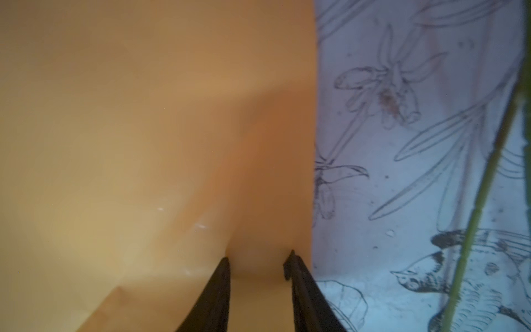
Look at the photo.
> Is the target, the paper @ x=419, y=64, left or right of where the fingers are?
right
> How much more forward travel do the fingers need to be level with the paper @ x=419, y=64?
about 2.5 cm
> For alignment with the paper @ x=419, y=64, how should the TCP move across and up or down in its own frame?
right by 6.8 cm, up by 8.6 cm
